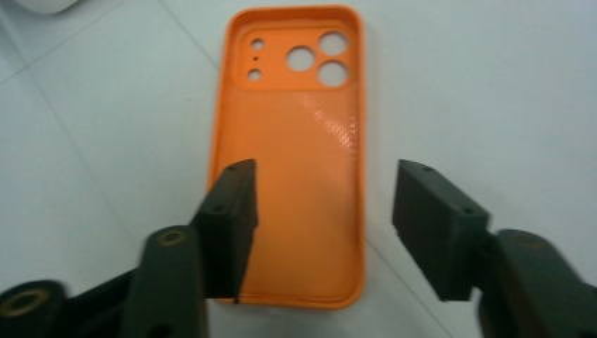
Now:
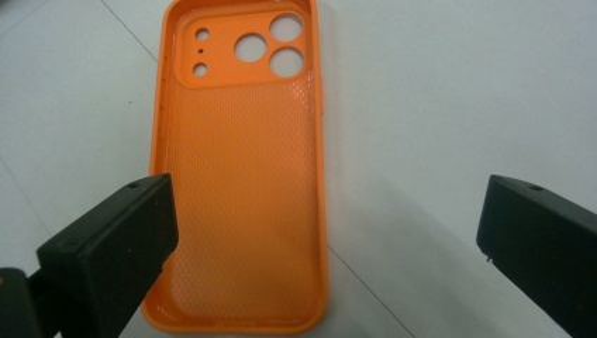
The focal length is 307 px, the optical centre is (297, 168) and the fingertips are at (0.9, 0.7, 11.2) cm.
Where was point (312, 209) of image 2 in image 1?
[353, 203]
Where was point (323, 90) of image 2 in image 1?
[365, 101]
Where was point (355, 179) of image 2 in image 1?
[391, 179]
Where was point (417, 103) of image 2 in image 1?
[446, 117]
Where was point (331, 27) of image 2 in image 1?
[374, 46]
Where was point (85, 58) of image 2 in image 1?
[149, 57]
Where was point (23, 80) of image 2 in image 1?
[93, 74]
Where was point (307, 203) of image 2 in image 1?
[349, 198]
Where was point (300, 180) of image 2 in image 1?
[343, 177]
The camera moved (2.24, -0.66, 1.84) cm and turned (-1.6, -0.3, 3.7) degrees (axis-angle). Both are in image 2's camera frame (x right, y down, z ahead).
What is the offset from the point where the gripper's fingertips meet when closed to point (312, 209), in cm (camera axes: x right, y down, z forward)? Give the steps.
In image 1: (353, 203)
Lens distortion: small
Without the rotation = (353, 203) rotated by (1.6, 0.3, -3.7) degrees = (356, 191)
Parallax in x = 356 − 312 = 44 px
Pixels from centre = 356 − 297 = 59 px
Depth = (focal length × move right − pixels from centre × move ahead) / parallax = (307 × 2.24 − 59 × 1.84) / 44 = (687.68 − 108.56) / 44 = 579.12 / 44 = 13.2 cm
Right of the camera = (x − centre x) × depth / focal length = (312 − 297) × 13.2 / 307 = 0.6 cm
Down from the camera = (y − centre y) × depth / focal length = (209 − 168) × 13.2 / 307 = 1.8 cm
Offset = (right, down, depth) − fingertips = (0.6, 1.8, 13.2) − (0.9, 0.7, 11.2) = (-0.3, 1.1, 2.0) cm
Would the fingertips close on that exact spot? no
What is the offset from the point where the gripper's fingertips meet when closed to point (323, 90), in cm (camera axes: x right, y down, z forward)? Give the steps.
In image 1: (365, 101)
Lens distortion: small
Without the rotation = (365, 101) rotated by (1.6, 0.3, -3.7) degrees = (362, 88)
Parallax in x = 362 − 323 = 39 px
Pixels from centre = 362 − 297 = 65 px
Depth = (focal length × move right − pixels from centre × move ahead) / parallax = (307 × 2.24 − 65 × 1.84) / 39 = (687.68 − 119.6) / 39 = 568.08 / 39 = 14.6 cm
Right of the camera = (x − centre x) × depth / focal length = (323 − 297) × 14.6 / 307 = 1.2 cm
Down from the camera = (y − centre y) × depth / focal length = (90 − 168) × 14.6 / 307 = -3.7 cm
Offset = (right, down, depth) − fingertips = (1.2, -3.7, 14.6) − (0.9, 0.7, 11.2) = (0.3, -4.4, 3.4) cm
Would the fingertips close on that exact spot? no
